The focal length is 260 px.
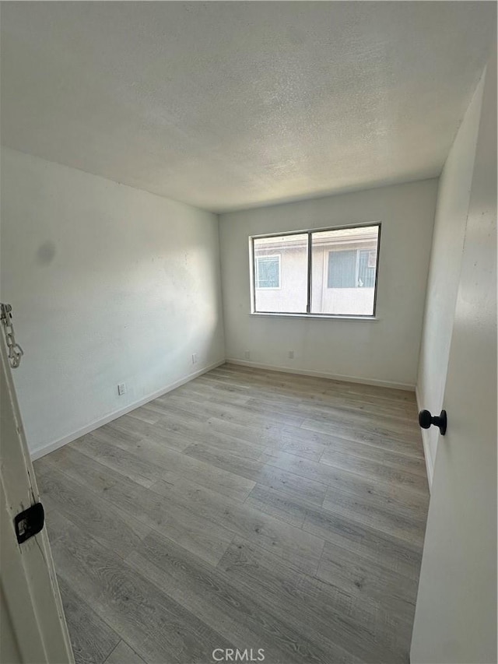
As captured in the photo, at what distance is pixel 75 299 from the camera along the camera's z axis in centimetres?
243

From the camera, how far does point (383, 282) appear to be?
3.24 meters

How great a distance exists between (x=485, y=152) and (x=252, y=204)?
327 cm

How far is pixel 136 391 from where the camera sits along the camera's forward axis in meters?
3.09

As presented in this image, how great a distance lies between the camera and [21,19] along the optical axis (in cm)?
101

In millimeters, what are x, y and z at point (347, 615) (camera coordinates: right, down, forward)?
(434, 1248, 1139)

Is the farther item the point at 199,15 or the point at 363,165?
the point at 363,165

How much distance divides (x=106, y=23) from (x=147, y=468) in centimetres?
255

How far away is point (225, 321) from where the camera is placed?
450 centimetres

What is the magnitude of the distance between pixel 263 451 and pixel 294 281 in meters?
2.49

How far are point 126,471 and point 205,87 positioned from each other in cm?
260

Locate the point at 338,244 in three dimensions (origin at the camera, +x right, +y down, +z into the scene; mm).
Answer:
(1193, -1178, 3461)

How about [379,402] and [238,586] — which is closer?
[238,586]

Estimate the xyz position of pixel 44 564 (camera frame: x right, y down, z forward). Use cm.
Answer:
(-43, 49, 54)

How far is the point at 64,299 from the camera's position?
7.68 feet

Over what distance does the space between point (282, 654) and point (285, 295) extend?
138 inches

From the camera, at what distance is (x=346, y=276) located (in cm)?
349

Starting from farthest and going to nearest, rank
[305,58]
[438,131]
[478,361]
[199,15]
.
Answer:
[438,131], [305,58], [199,15], [478,361]

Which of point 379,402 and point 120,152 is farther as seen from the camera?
point 379,402

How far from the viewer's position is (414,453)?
7.01 ft

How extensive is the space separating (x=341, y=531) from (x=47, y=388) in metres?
2.53

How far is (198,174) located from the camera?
8.22 feet

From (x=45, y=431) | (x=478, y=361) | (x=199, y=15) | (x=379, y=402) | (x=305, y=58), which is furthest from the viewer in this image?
(x=379, y=402)
